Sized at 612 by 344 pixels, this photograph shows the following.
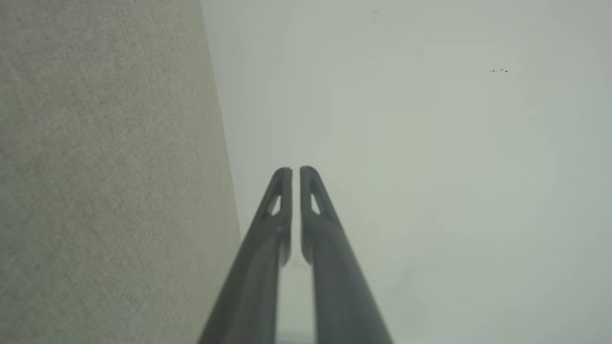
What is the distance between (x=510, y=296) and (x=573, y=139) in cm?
54.5

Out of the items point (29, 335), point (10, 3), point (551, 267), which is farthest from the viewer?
point (551, 267)

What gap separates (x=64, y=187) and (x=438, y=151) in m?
0.70

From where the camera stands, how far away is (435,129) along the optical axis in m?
0.66

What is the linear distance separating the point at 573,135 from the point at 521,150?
0.12 meters

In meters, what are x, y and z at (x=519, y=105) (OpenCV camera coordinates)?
(0.459, -0.143, 0.616)

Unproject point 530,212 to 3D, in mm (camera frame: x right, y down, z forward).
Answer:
(614, 111, 797)

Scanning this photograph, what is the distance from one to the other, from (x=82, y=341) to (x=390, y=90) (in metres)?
0.59

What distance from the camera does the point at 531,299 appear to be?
0.93 m

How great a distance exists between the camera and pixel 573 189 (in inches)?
29.47

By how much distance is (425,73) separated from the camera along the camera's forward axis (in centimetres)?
57.9

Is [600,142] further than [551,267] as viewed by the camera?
No

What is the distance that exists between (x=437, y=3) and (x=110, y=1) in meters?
0.52

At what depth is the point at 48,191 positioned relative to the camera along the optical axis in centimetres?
14.4

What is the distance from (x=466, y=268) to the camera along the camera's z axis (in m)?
0.94

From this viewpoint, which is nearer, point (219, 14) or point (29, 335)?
point (29, 335)

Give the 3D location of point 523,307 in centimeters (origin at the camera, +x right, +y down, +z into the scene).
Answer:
(70.3, 44.1, 95.0)

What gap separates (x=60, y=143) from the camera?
148mm

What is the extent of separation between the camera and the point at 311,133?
0.67 m

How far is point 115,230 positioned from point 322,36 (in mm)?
480

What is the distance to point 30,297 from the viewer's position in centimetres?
14.0

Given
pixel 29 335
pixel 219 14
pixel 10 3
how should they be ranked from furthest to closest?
pixel 219 14 > pixel 29 335 > pixel 10 3

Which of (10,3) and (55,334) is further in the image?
(55,334)
